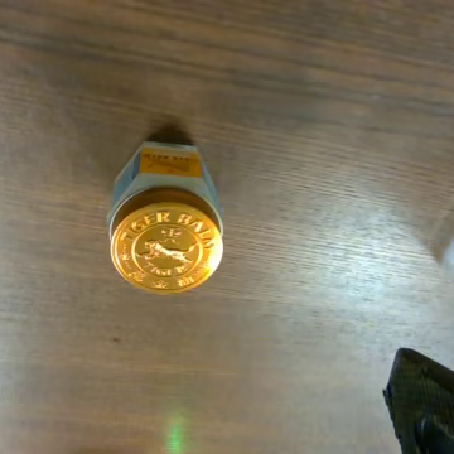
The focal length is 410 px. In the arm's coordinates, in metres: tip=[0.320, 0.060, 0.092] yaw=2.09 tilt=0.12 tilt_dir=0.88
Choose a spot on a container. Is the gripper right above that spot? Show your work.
Container: at (164, 216)
Going straight down, the gripper lands at: (186, 247)
Gap right in the image ~ -0.007 m
Gap up in the image ~ 0.011 m
Image right, in the arm's axes = (cos(yaw), sin(yaw)) = (cos(2.09), sin(2.09)) = (-0.496, 0.868)
Image up, in the arm's axes = (-sin(yaw), cos(yaw)) = (-0.868, -0.496)
Move = gap right * image right + gap up * image up = -0.007 * (-0.496, 0.868) + 0.011 * (-0.868, -0.496) = (-0.006, -0.012) m
New position = tip + move = (0.320, 0.060) + (-0.006, -0.012) = (0.314, 0.048) m
Length of the move = sqrt((-0.006)**2 + (-0.012)**2) = 0.013 m
Lined up (within 0.02 m)? 0.013 < 0.02, so yes
